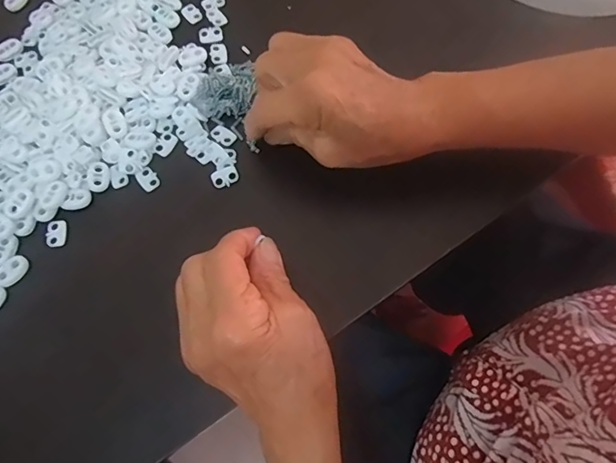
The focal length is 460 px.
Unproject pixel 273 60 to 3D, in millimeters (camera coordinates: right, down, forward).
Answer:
(-22, -108, 289)

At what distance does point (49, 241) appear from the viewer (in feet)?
1.05

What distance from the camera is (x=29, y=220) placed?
321 mm

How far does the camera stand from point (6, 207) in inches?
12.49

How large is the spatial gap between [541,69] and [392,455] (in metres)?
0.34

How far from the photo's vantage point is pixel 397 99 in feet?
0.88

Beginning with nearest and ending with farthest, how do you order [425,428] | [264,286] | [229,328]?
[229,328]
[264,286]
[425,428]

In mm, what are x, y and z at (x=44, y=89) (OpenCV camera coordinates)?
(-196, -106, 340)

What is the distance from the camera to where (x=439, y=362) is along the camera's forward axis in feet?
1.54

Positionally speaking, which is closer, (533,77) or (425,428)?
(533,77)

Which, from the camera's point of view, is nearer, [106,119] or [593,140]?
[593,140]

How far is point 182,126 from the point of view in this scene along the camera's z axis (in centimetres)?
33.8

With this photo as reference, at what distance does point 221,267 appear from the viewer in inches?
9.48

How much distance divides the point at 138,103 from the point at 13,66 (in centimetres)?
11.6

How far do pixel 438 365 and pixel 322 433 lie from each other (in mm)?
258

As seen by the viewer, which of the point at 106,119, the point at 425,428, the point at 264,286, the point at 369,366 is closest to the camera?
the point at 264,286

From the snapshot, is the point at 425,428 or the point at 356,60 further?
the point at 425,428

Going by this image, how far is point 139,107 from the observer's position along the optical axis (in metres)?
0.34

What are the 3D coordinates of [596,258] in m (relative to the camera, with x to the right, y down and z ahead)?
(0.276, 0.025, 0.445)

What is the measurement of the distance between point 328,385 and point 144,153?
0.21m

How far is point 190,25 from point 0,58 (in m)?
0.15

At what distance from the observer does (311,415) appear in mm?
240

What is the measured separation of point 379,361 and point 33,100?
14.66 inches
